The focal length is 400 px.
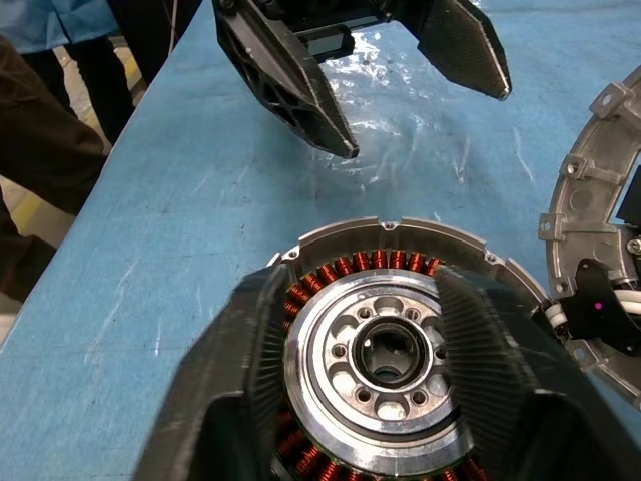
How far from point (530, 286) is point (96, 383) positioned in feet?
0.51

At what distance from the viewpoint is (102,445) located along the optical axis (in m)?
0.13

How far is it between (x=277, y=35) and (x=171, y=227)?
11.3cm

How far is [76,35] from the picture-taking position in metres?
0.91

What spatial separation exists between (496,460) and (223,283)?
0.13 m

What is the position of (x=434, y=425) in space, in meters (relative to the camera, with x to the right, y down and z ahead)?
(0.028, 0.044, 0.096)

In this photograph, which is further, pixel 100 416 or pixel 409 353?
pixel 100 416

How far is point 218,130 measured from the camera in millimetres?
259

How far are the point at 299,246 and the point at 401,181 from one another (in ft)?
0.30

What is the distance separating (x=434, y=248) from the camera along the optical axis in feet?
0.44

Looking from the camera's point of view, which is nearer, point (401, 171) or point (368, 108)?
point (401, 171)

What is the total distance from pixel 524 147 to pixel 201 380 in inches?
8.20

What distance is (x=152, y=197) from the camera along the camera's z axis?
0.22 metres

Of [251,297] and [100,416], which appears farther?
[100,416]

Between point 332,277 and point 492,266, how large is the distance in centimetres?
5.0

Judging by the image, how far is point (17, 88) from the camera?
2.213 ft

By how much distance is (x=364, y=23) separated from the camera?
17.9 centimetres

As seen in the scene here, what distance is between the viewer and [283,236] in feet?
0.61

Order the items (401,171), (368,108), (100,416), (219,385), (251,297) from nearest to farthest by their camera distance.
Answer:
(219,385)
(251,297)
(100,416)
(401,171)
(368,108)

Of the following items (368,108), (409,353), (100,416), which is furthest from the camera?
(368,108)

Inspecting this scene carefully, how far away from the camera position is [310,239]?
5.20 inches

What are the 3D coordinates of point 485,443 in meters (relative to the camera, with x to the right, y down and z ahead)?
(0.034, 0.041, 0.080)

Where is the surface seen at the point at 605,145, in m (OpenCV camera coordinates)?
(0.073, -0.025, 0.100)
